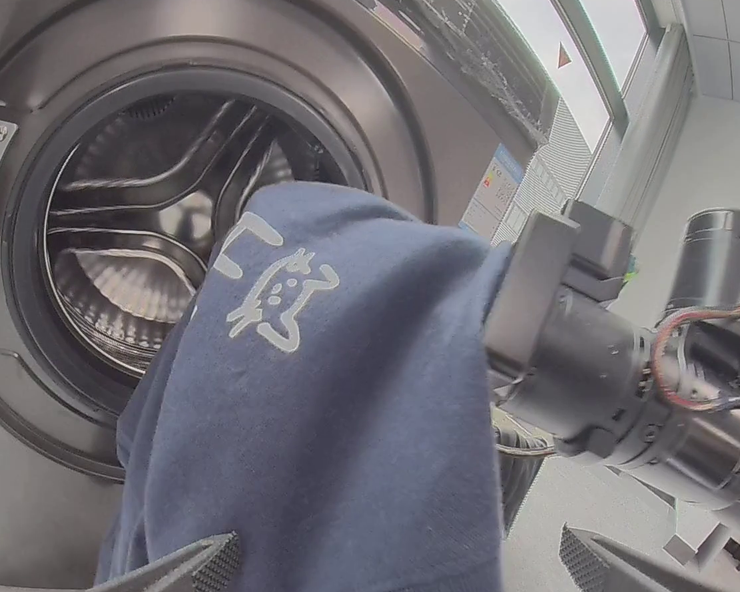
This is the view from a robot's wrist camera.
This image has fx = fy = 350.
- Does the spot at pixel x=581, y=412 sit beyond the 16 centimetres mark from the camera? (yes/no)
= No
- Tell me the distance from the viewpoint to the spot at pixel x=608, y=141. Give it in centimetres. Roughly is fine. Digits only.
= 179
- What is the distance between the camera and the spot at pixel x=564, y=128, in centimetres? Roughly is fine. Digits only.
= 162
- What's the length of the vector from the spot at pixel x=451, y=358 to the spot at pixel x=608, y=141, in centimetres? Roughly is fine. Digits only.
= 243
